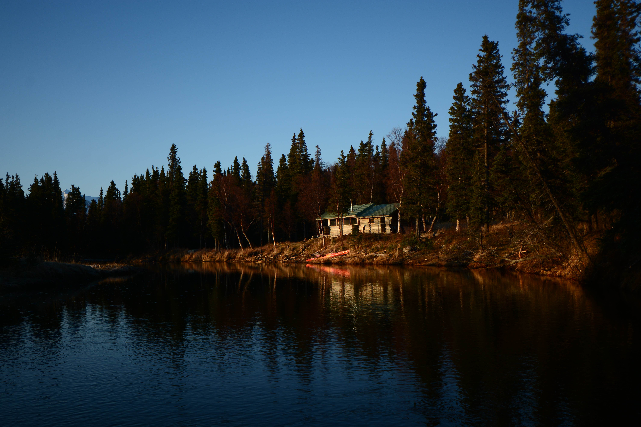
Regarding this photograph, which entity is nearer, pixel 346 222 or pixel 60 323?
pixel 60 323

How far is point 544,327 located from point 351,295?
13603 mm

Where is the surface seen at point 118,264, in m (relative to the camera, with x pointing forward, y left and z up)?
(62.16, 30.00, -7.55)

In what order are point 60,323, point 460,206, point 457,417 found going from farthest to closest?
point 460,206
point 60,323
point 457,417

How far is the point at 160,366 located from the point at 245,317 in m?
8.18

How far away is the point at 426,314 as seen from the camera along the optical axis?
2139 centimetres

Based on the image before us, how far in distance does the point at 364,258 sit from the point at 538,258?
79.8 ft

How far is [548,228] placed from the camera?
3394cm

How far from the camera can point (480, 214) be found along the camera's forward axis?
44.2m

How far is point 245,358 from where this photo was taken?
14898mm

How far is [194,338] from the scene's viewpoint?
17.8 m

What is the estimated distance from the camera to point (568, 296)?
25.1 m

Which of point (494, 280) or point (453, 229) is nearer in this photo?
point (494, 280)

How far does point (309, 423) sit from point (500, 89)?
144 feet

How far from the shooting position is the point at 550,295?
25594mm

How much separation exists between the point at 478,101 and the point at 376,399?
42212mm

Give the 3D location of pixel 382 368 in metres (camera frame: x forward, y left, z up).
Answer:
(13.36, -1.99, -4.96)

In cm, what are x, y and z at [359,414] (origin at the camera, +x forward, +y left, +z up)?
(1016, -95, -488)

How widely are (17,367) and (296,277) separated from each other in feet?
97.6

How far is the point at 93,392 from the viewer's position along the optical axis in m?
12.0

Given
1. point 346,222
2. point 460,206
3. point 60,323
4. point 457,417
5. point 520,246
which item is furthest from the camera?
point 346,222

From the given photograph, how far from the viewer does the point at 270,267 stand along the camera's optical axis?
57.8 metres
